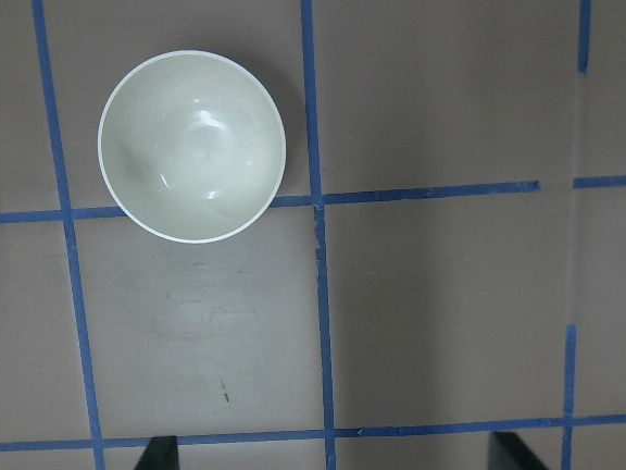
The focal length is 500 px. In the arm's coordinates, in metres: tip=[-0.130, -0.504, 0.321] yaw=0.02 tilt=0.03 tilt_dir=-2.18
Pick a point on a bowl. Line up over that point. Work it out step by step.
Bowl: pixel (192, 136)
Where the gripper would land: (311, 276)
Gap right in the image ≈ -0.107 m
Gap up in the image ≈ 0.134 m
Image right, in the arm's axes = (cos(yaw), sin(yaw)) = (cos(0.02), sin(0.02)) = (1.000, 0.020)
Image up, in the arm's axes = (-sin(yaw), cos(yaw)) = (-0.020, 1.000)
Move = gap right × image right + gap up × image up = -0.107 × (1.000, 0.020) + 0.134 × (-0.020, 1.000) = (-0.110, 0.132) m
Target = tip + move = (-0.130, -0.504) + (-0.110, 0.132) = (-0.240, -0.372) m
Distance to move = √((-0.110)² + 0.132²) = 0.172 m
Lined up before moving (within 0.02 m)? 0.172 ≥ 0.02, so no
